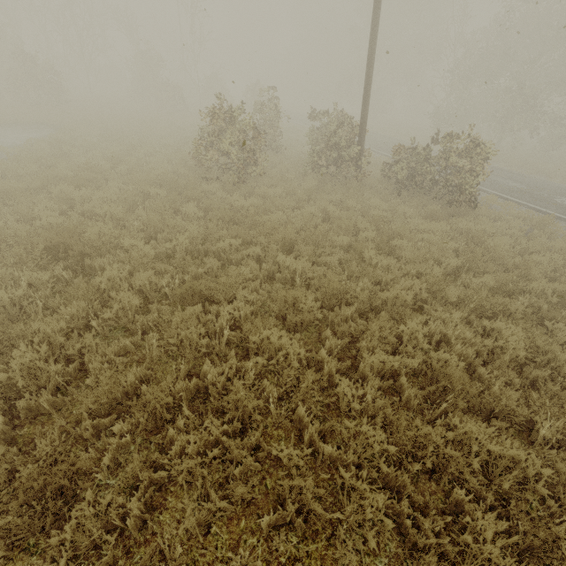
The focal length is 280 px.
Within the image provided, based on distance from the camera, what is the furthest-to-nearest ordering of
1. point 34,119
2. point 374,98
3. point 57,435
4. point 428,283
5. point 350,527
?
point 374,98, point 34,119, point 428,283, point 57,435, point 350,527

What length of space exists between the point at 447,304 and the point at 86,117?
22562 mm

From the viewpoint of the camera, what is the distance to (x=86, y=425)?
10.9 feet

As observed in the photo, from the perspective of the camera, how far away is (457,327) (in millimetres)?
5035

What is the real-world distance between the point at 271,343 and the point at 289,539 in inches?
91.2

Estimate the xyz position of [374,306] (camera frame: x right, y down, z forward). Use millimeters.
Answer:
(1885, 483, 5828)

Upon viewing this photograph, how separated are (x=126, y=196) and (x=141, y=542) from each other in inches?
325

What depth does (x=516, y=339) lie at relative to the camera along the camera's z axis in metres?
4.62

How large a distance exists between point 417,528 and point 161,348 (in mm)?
3892

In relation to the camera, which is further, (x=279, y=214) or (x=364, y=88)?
(x=364, y=88)

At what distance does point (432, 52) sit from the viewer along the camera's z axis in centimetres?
3288

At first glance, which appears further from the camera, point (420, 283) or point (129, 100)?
point (129, 100)

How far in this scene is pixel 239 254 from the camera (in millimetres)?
6750

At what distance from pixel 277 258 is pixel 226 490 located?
4.47 meters

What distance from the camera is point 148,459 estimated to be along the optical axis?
298cm

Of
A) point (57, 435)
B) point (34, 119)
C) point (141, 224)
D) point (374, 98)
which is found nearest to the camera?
point (57, 435)

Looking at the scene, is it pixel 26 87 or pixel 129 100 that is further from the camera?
pixel 129 100

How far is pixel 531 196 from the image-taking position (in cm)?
1336

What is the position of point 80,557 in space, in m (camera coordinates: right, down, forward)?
(-1.85, 2.50, 2.58)

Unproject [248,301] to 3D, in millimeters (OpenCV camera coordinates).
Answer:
(-695, 361, 5629)
